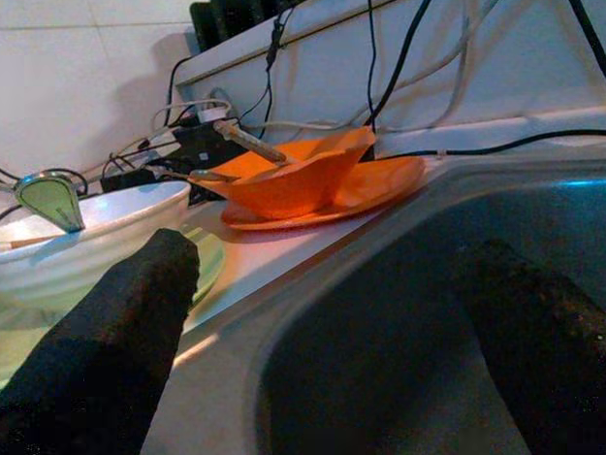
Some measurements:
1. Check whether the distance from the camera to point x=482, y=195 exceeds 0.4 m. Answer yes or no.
No.
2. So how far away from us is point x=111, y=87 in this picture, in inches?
That's 30.1 in.
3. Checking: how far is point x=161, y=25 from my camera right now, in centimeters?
Looks like 82.2 cm.
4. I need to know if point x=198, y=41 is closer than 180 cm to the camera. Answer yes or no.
Yes.
